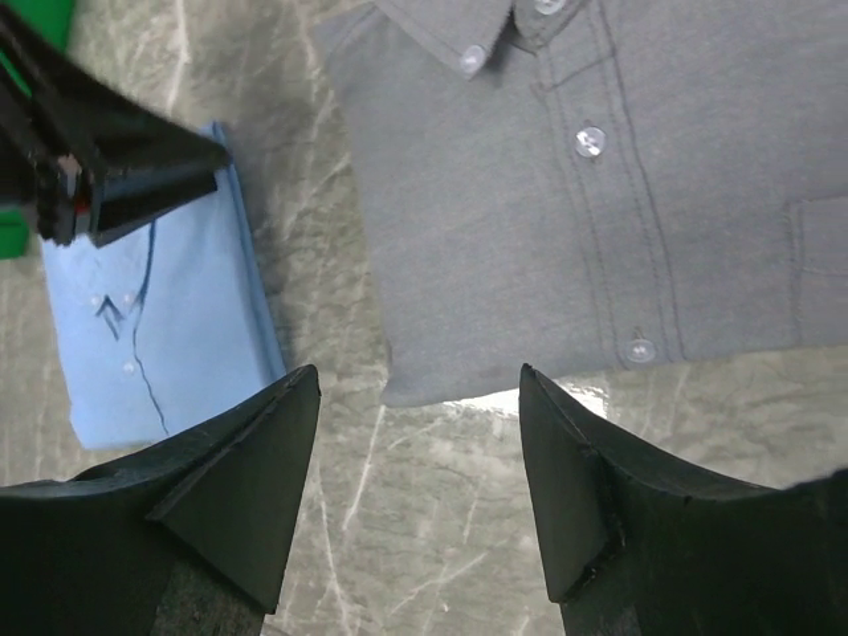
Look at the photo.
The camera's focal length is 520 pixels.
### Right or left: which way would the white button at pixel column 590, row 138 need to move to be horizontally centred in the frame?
Left

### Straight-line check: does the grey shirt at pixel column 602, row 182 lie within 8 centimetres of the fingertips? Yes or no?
No

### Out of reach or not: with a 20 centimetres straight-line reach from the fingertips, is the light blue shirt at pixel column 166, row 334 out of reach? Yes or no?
Yes

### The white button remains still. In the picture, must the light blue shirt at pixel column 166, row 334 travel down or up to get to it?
Up

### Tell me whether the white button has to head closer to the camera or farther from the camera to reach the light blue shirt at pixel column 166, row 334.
Farther

